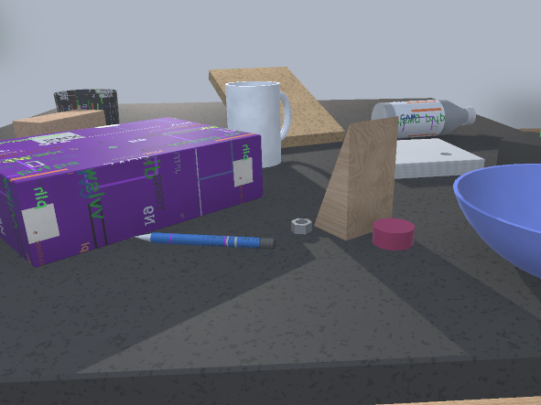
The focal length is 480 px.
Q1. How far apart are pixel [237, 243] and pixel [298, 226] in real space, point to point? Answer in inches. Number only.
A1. 2.3

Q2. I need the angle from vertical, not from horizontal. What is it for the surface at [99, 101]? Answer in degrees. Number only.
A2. 2

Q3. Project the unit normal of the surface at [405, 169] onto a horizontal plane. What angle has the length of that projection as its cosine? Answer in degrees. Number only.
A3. 0

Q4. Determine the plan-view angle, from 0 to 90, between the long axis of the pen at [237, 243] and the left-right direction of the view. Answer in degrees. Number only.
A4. 11

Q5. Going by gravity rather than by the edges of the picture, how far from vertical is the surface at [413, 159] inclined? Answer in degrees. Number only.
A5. 88

